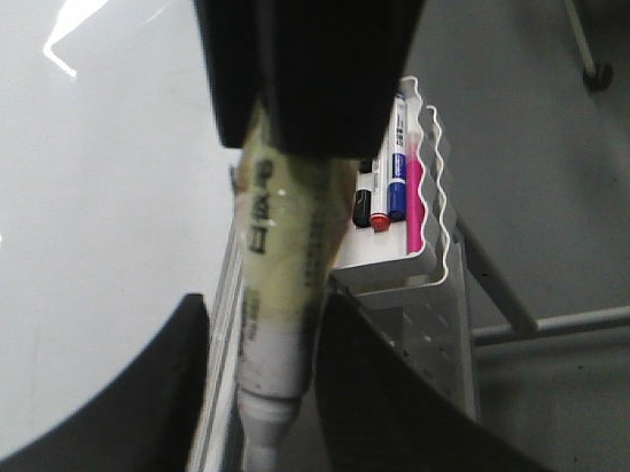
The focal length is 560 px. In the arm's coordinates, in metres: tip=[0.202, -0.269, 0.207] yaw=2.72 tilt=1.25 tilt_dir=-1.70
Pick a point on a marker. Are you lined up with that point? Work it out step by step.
Marker: at (281, 267)
Going straight down, the gripper lands at: (261, 334)
Gap right in the image ≈ 0.016 m
Gap up in the image ≈ 0.002 m
Image right, in the arm's axes = (cos(yaw), sin(yaw)) = (cos(2.72), sin(2.72)) = (-0.912, 0.409)
Image up, in the arm's axes = (-sin(yaw), cos(yaw)) = (-0.409, -0.912)
Move = gap right × image right + gap up × image up = 0.016 × (-0.912, 0.409) + 0.002 × (-0.409, -0.912) = (-0.015, 0.005) m
New position = tip + move = (0.202, -0.269) + (-0.015, 0.005) = (0.187, -0.264) m
Length of the move = √((-0.015)² + 0.005²) = 0.016 m
Lined up (within 0.02 m)? 0.016 < 0.02, so yes
